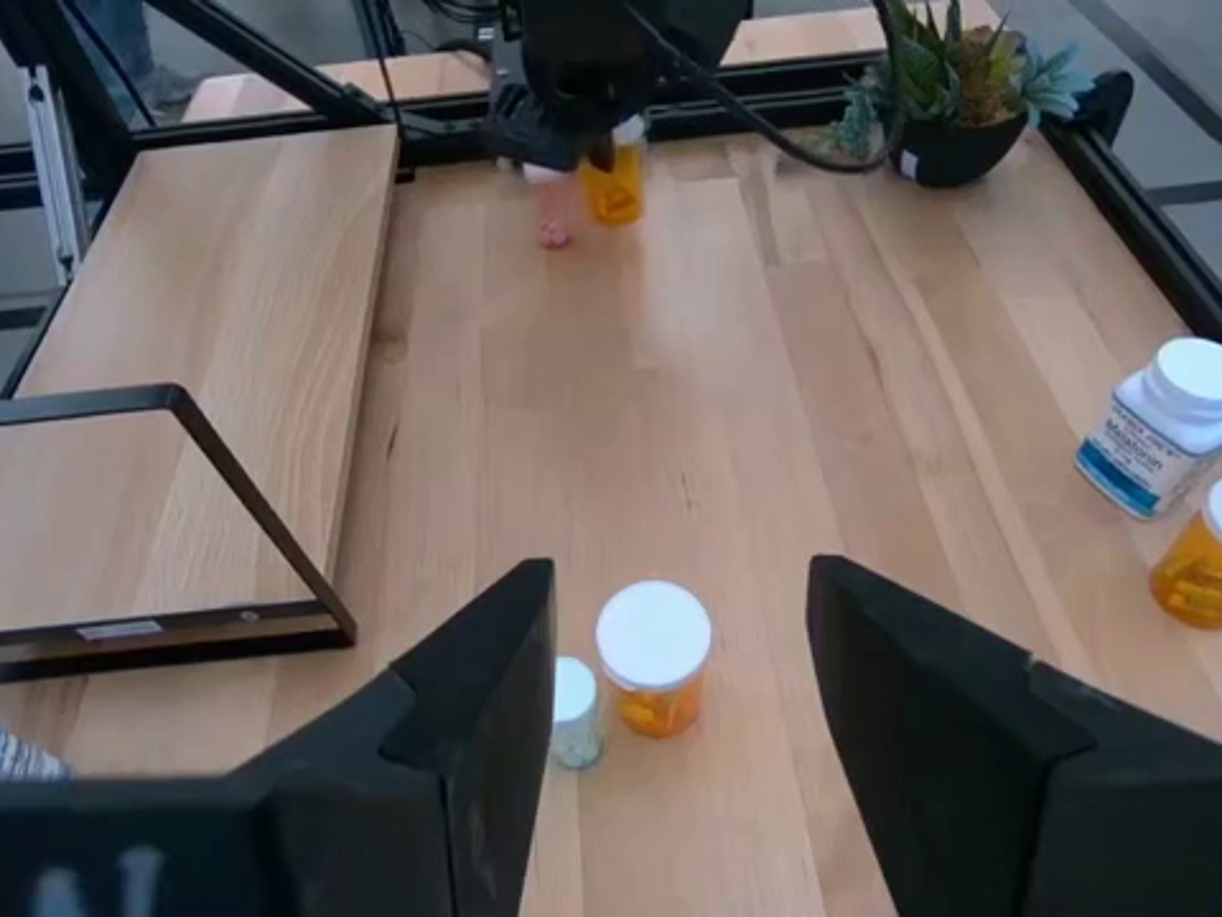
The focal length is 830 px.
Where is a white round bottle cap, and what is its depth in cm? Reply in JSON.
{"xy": [576, 683], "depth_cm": 31.8}
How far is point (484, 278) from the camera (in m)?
0.571
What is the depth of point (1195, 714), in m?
0.353
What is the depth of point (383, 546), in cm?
43.8
